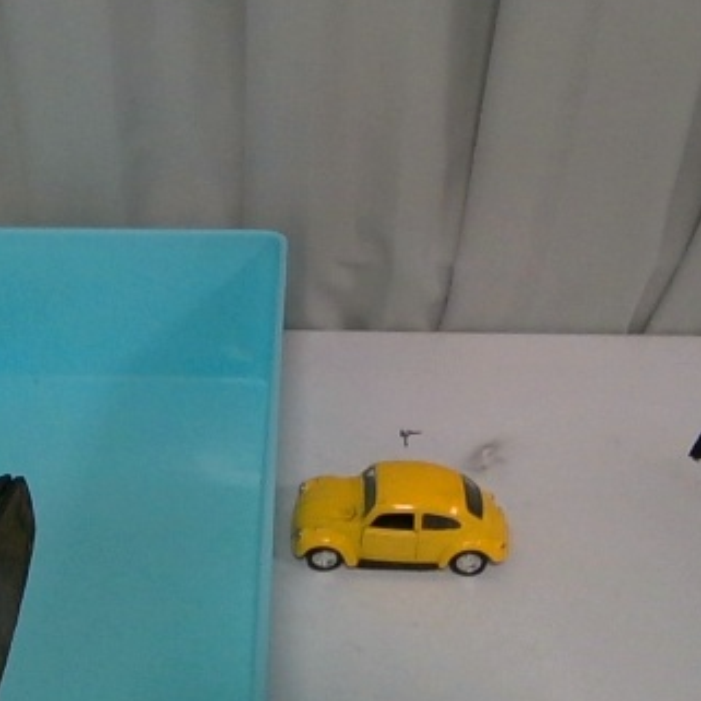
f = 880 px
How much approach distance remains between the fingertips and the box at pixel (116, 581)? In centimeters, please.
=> 21.3 cm.
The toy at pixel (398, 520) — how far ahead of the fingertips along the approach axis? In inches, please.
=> 9.0 in.
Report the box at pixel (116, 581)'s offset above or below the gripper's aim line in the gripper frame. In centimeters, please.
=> Down 25.3 cm.
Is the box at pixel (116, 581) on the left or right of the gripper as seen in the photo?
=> Left.
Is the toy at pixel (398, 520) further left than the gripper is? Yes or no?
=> No.
